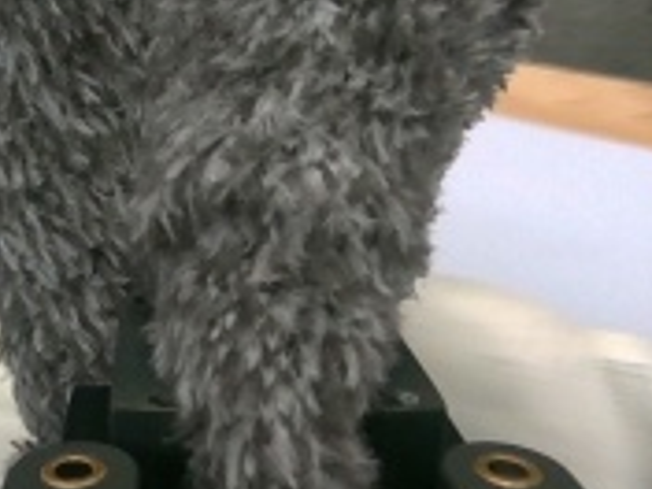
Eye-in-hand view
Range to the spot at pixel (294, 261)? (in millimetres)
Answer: Roughly 79 millimetres
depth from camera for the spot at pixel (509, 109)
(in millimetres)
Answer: Roughly 461 millimetres
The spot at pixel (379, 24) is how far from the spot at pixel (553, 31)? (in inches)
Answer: Roughly 62.4 inches
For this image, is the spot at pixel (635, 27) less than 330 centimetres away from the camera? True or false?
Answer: True
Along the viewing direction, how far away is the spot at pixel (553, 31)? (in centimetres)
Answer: Roughly 157.9 centimetres
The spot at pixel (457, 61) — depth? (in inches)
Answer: Roughly 3.6 inches
